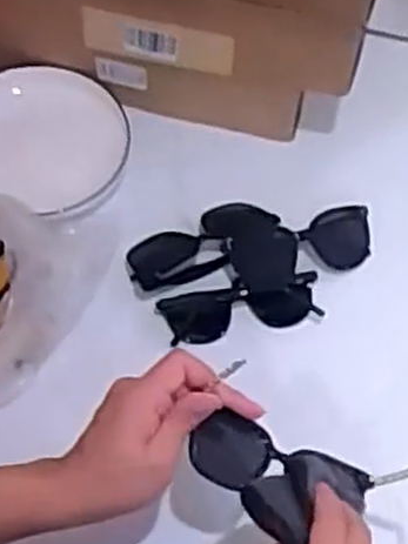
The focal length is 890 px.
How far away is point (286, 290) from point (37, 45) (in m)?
0.332

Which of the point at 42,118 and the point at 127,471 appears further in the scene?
the point at 42,118

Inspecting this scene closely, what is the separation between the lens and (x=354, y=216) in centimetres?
82.9

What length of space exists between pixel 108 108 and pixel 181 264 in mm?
184

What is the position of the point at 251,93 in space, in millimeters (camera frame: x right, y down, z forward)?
(44, -166, 846)

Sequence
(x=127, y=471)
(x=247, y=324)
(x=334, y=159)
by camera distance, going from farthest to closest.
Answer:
(x=334, y=159)
(x=247, y=324)
(x=127, y=471)

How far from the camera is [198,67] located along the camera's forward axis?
83.6 centimetres

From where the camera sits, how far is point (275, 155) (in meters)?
0.880

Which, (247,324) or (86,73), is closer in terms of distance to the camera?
(247,324)

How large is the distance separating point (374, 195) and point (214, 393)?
0.333 metres

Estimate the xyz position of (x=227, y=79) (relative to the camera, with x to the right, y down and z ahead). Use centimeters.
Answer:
(2.2, -17.8, 83.8)

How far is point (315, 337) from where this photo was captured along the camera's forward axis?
78.2 centimetres

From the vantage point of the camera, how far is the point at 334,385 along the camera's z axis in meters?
0.756

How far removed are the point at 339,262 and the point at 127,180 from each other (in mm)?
211

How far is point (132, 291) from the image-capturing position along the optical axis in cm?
80.3

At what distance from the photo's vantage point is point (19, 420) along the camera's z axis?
0.800m

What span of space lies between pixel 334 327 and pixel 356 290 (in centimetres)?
4.3

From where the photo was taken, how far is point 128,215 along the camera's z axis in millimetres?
826

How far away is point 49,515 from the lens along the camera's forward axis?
57.7 centimetres

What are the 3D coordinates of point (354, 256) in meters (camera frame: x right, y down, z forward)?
(0.138, -0.014, 0.818)

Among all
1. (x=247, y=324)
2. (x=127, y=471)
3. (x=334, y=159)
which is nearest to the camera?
(x=127, y=471)

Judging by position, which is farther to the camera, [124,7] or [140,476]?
[124,7]

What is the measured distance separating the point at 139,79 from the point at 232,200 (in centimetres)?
14.8
